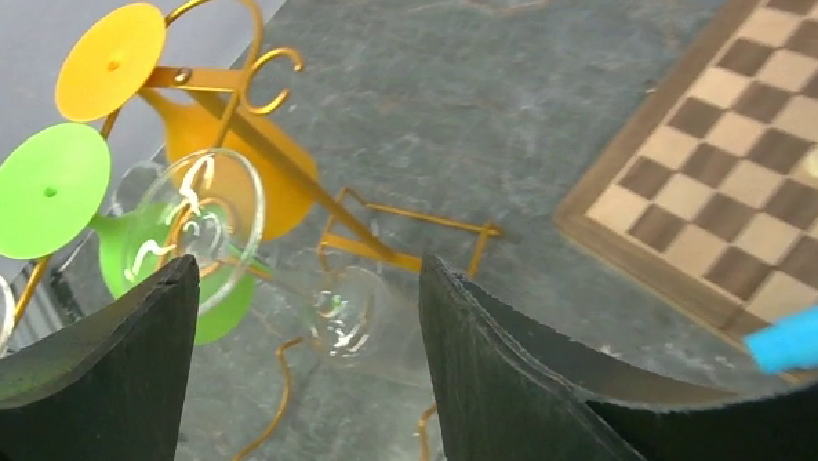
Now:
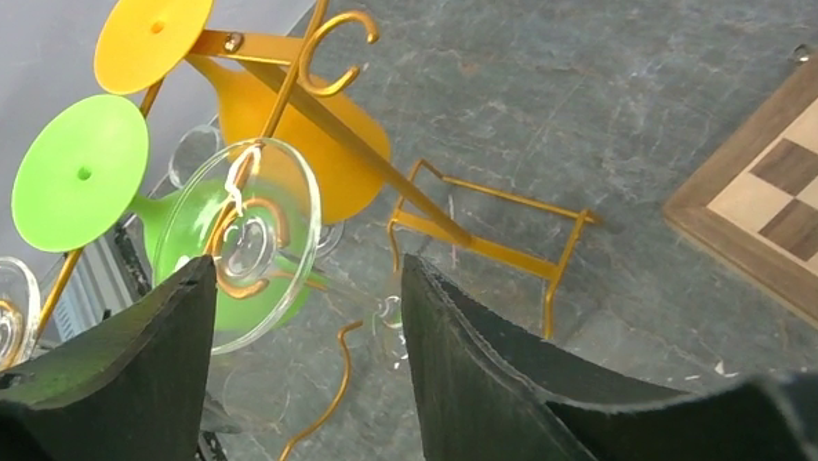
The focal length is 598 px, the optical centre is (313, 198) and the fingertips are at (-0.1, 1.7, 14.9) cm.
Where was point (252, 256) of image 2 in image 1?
[207, 244]
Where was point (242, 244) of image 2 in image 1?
[198, 236]
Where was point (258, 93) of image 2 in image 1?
[202, 121]
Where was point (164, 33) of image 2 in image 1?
[120, 70]
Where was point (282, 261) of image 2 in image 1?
[232, 250]
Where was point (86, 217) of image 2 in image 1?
[53, 229]
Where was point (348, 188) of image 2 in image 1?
[282, 206]
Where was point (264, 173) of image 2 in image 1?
[216, 177]
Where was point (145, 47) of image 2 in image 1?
[103, 82]
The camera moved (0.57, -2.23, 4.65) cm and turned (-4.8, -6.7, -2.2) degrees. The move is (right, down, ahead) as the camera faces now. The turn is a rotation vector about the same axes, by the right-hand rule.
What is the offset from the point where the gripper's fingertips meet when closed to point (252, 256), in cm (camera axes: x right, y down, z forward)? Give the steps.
Same point in image 1: (207, 244)
Lens distortion: small
Corrected for the turn = (207, 244) rotated by (4.8, 6.7, 2.2) degrees = (277, 191)
Shift in y = 191 - 256 = -65 px
Pixels from centre = 191 - 198 = -7 px
Depth = (focal length × move down - pixels from centre × move ahead) / shift = (598 × (-2.23) - (-7) × 4.65) / (-65) = (-1333.54 - (-32.55)) / (-65) = -1300.99 / (-65) = 20.0 cm
Right of the camera = (x - centre x) × depth / focal length = (252 - 313) × 20.0 / 598 = -2.0 cm
Down from the camera = (y - centre y) × depth / focal length = (256 - 198) × 20.0 / 598 = 1.9 cm
From the fingertips = (right, down, depth) - fingertips = (-2.0, 1.9, 20.0) - (-0.1, 1.7, 14.9) = (-1.9, 0.2, 5.1) cm
Between the fingers? no
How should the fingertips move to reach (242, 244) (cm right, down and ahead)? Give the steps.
Same point in image 1: (198, 236)
Lens distortion: small
Corrected for the turn = (198, 236) rotated by (4.8, 6.7, 2.2) degrees = (269, 183)
Shift in y = 183 - 244 = -61 px
Pixels from centre = 183 - 198 = -15 px
Depth = (focal length × move down - pixels from centre × move ahead) / shift = (598 × (-2.23) - (-15) × 4.65) / (-61) = (-1333.54 - (-69.75)) / (-61) = -1263.79 / (-61) = 20.7 cm
Right of the camera = (x - centre x) × depth / focal length = (242 - 313) × 20.7 / 598 = -2.5 cm
Down from the camera = (y - centre y) × depth / focal length = (244 - 198) × 20.7 / 598 = 1.6 cm
From the fingertips = (right, down, depth) - fingertips = (-2.5, 1.6, 20.7) - (-0.1, 1.7, 14.9) = (-2.4, -0.1, 5.8) cm
Between the fingers? no
